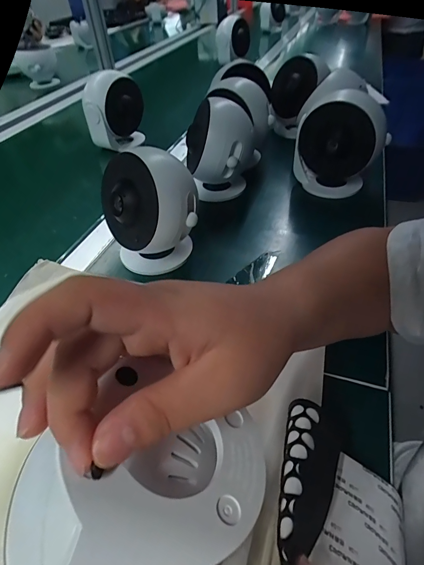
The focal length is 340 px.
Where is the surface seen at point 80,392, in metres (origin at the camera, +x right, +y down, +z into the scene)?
(-0.047, 0.040, 0.124)

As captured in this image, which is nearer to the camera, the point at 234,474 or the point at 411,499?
the point at 234,474

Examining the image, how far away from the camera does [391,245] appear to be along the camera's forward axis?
0.266 metres

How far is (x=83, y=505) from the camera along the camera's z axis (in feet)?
0.392

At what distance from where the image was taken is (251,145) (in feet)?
1.699

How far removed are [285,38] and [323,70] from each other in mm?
1686

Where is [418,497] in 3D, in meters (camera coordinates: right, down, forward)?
(0.173, 0.181, 0.288)

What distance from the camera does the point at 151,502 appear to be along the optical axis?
129 millimetres

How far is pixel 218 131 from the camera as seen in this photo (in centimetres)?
46.2

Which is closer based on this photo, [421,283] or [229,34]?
[421,283]

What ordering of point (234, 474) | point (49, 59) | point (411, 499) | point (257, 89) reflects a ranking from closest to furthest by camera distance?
point (234, 474) → point (411, 499) → point (257, 89) → point (49, 59)

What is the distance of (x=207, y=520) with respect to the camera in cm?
13.2

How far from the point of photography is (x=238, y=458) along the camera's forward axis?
0.158 m

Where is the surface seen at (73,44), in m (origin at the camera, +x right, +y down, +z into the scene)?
(-0.640, -1.103, 1.588)

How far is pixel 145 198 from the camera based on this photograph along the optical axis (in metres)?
0.355

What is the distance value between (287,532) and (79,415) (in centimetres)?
10.7

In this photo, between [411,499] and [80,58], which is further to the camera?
[80,58]

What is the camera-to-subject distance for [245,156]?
1.650 ft

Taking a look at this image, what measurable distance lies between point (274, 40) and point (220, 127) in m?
1.890

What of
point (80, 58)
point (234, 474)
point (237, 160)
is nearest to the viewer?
point (234, 474)

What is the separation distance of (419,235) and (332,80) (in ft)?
1.702

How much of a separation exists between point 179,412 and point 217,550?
52 mm
